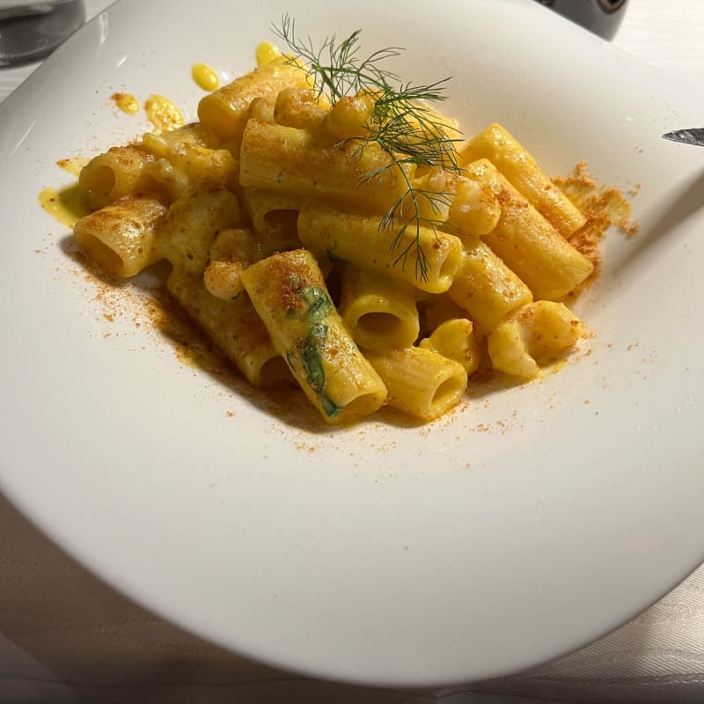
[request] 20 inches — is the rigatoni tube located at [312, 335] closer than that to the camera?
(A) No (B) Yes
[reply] (B) Yes
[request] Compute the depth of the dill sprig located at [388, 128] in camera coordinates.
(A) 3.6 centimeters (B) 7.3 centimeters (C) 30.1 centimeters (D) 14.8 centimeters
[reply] (C) 30.1 centimeters
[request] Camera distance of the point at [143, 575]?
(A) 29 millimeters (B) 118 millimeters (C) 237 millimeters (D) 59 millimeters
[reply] (C) 237 millimeters
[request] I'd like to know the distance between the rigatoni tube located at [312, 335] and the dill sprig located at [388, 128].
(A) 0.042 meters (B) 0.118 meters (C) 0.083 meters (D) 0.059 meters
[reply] (D) 0.059 meters
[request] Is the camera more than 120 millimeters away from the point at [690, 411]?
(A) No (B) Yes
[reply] (B) Yes
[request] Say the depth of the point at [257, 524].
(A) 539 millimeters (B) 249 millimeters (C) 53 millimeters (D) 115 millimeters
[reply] (B) 249 millimeters
